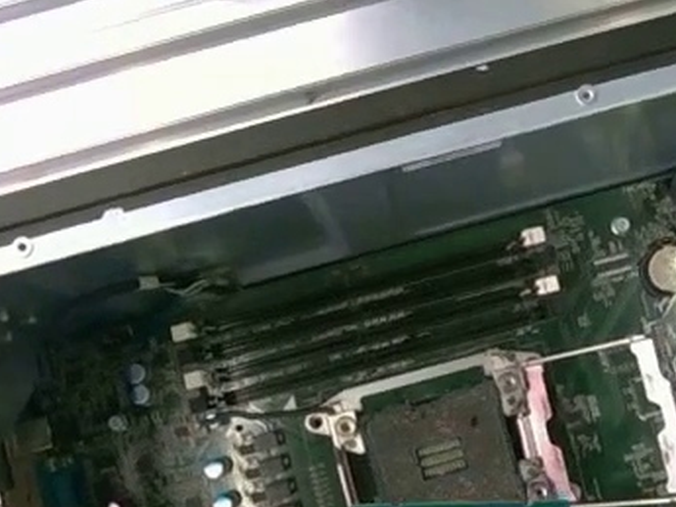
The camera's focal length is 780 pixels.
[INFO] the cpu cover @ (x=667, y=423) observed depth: 12.1 in
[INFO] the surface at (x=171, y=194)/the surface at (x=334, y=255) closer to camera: the surface at (x=171, y=194)
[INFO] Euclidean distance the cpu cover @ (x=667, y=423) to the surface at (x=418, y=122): 7.7 in
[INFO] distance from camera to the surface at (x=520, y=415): 12.1 in
